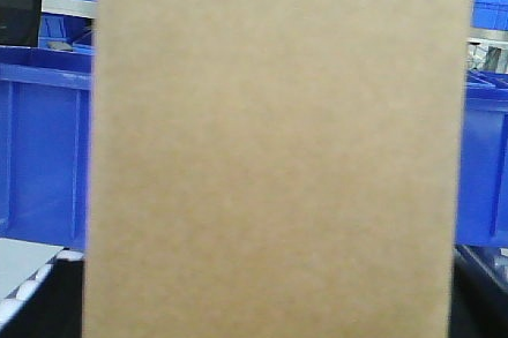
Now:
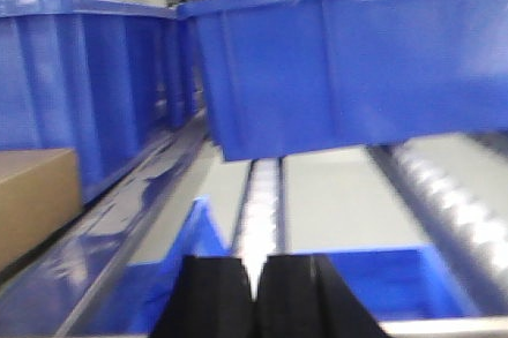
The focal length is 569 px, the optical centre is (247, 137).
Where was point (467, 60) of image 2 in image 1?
hidden
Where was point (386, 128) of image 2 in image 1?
hidden
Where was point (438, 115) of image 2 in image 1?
hidden
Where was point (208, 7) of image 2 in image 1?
hidden
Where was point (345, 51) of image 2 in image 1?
hidden
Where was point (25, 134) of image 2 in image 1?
[68, 187]
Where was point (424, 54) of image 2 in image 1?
hidden
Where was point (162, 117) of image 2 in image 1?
hidden
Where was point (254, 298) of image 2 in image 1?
on the gripper
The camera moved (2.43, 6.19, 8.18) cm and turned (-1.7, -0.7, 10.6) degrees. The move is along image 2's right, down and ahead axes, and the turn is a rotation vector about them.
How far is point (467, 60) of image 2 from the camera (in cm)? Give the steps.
Same point in image 1: hidden, so can't triangulate
Estimated depth: about 55.9 cm
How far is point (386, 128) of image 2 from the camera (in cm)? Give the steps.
Same point in image 1: hidden, so can't triangulate
Estimated depth: about 57.8 cm
